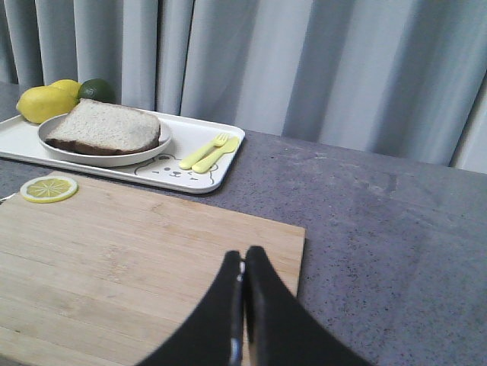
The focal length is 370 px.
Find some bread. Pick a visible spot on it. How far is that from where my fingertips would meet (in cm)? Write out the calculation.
Where the fingertips would meet: pixel (250, 277), depth ≈ 11.7 cm
Bread: pixel (97, 127), depth ≈ 54.1 cm
Ahead = object depth − fingertip depth = 54.1 − 11.7 = 42.4 cm
Right of the fingertips ≈ -21.0 cm
Down from the fingertips ≈ -9.9 cm
Distance = √(ahead² + right² + down²) = √(42.4² + (-21.0)² + (-9.9)²) = 48.3 cm
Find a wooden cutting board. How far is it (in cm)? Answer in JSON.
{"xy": [109, 266], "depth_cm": 34.2}
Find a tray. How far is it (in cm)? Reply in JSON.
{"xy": [161, 171], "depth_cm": 54.3}
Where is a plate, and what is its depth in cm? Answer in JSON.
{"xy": [95, 160], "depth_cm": 51.0}
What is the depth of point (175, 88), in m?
0.769
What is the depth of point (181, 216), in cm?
42.5
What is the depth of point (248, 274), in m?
0.095
